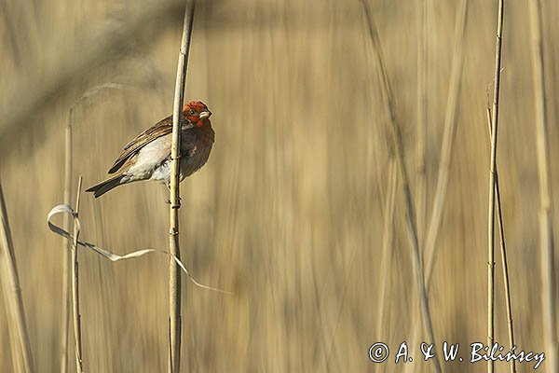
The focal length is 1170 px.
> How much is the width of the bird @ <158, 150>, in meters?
The bird @ <158, 150>: about 0.065 m.
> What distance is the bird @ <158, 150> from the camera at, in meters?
1.234 m or so.
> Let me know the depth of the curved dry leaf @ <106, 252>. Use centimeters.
About 86.4 cm from the camera.
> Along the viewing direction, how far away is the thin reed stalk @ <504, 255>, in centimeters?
Around 98.6 cm.
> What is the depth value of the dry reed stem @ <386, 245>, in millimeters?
Approximately 1170 mm.
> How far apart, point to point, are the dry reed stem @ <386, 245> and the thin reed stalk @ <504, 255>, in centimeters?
They're about 20.1 cm apart.
